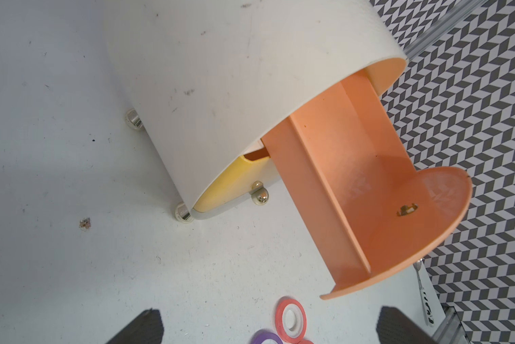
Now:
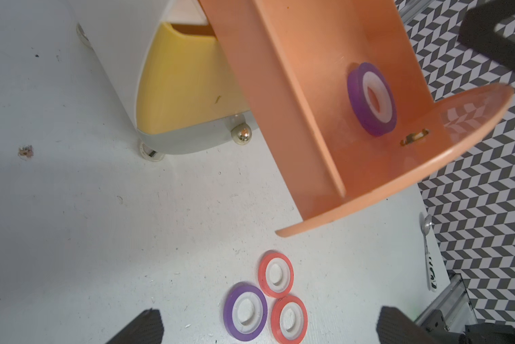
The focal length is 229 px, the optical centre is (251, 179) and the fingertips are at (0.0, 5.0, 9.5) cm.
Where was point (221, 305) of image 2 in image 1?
out of view
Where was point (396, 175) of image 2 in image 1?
[406, 254]
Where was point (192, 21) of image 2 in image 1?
[255, 149]
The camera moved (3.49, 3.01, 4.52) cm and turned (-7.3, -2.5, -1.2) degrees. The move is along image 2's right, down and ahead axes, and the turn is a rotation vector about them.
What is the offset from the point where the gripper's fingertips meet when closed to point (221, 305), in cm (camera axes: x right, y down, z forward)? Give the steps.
Match in image 1: out of view, so can't triangulate
Estimated depth ~ 25.5 cm
Right of the camera ~ -3.4 cm
Down from the camera ~ 13.2 cm
Offset = (right, down, depth) - fingertips = (-3.4, 13.2, 25.5) - (0.0, 5.0, 9.5) = (-3.4, 8.2, 16.0) cm
Between the fingers? no
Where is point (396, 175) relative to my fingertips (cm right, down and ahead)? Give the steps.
Match in image 1: (406, 254)
Lens distortion: small, but non-square pixels can throw off triangulation
Estimated depth ~ 8.8 cm
Right of the camera = (x - centre x) * depth / focal length = (396 - 251) * 8.8 / 229 = 5.6 cm
Down from the camera = (y - centre y) * depth / focal length = (175 - 179) * 8.8 / 229 = -0.2 cm
Offset = (right, down, depth) - fingertips = (5.6, -0.2, 8.8) - (0.0, 5.0, 9.5) = (5.6, -5.2, -0.7) cm
Between the fingers? no
